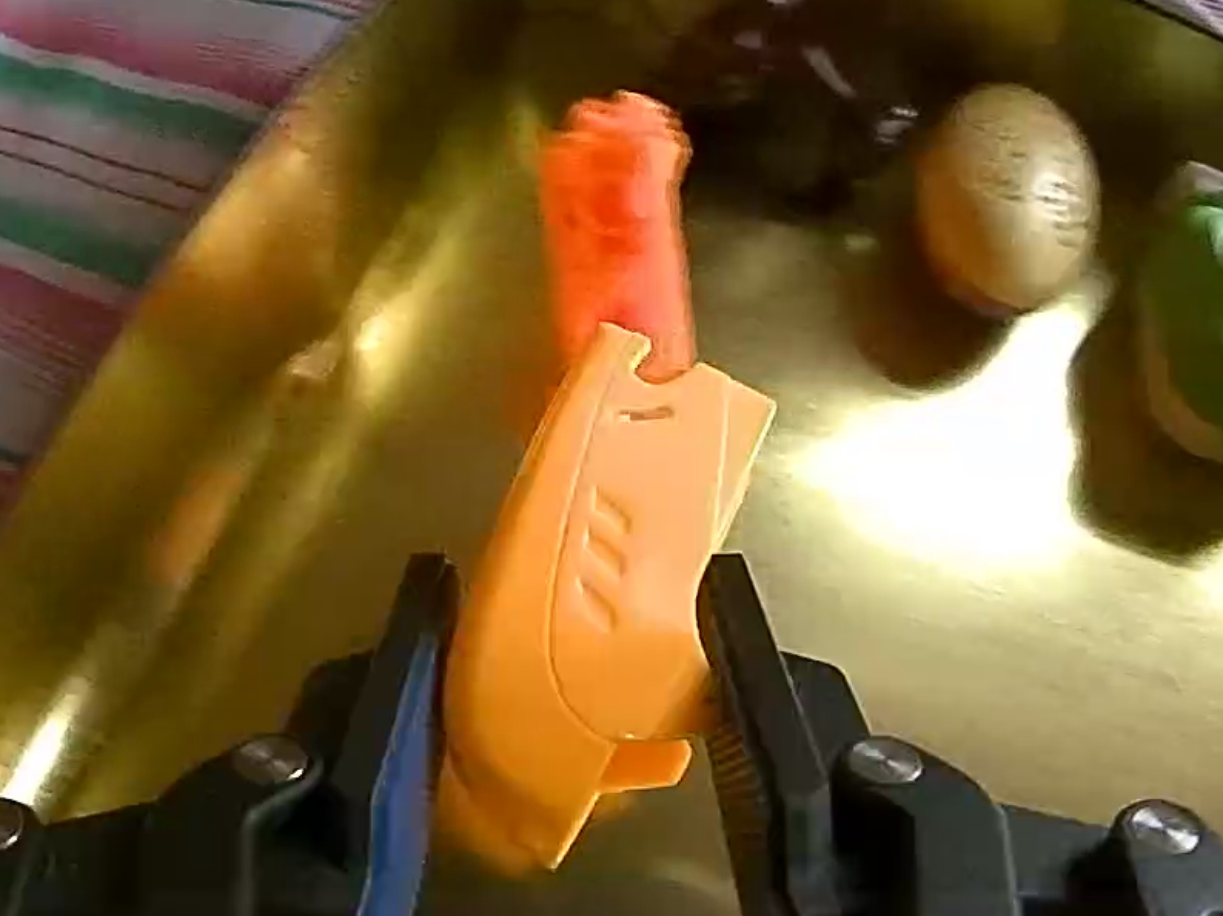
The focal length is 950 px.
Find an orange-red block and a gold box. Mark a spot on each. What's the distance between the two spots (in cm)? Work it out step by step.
Orange-red block: pixel (618, 225), depth: about 14.8 cm
Gold box: pixel (1057, 641), depth: about 15.0 cm
Gap across the image: about 10.9 cm
Depth gap = 15.0 - 14.8 = 0.2 cm
Straight-line distance = sqrt(gap across the image^2 + depth gap^2) = sqrt(10.9^2 + 0.2^2) = 10.9 cm
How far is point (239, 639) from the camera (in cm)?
14.0
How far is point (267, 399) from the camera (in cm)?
15.8
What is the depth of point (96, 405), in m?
0.110
